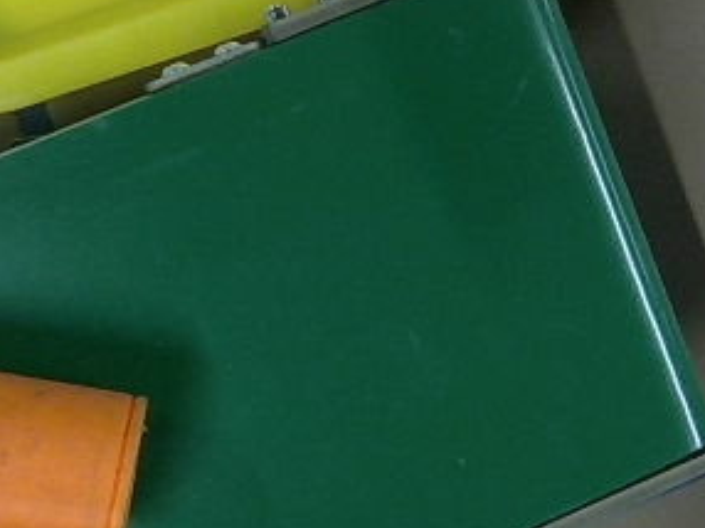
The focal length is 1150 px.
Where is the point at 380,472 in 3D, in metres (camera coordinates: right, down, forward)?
(0.008, 0.057, 0.313)

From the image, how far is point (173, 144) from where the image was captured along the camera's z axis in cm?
29.9

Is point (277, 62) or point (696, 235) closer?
point (277, 62)

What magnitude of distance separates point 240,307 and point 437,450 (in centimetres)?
6.7

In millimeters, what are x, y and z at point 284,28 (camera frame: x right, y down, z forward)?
(-18, -61, 299)

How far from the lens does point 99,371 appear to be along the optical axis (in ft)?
0.99

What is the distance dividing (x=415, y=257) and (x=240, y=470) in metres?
0.07

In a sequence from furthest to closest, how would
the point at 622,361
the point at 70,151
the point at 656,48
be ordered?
the point at 656,48 → the point at 622,361 → the point at 70,151

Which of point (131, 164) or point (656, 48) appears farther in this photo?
point (656, 48)

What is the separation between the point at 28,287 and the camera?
298mm

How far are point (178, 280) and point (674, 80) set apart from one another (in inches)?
7.36

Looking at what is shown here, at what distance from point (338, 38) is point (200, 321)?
0.08m

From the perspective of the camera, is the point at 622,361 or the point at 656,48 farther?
the point at 656,48

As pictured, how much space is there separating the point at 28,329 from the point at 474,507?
130 millimetres

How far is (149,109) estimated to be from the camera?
0.976ft

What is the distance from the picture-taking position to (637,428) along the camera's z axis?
0.32 meters

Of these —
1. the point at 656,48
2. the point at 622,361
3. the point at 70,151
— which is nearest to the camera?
the point at 70,151

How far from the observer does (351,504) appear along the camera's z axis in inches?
12.32

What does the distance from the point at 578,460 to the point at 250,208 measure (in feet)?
0.38

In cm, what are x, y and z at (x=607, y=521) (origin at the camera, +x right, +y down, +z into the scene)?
(8.9, 9.0, 39.9)

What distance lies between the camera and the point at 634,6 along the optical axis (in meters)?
0.38

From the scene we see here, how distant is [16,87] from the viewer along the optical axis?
0.33 m

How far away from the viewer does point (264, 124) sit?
302 mm
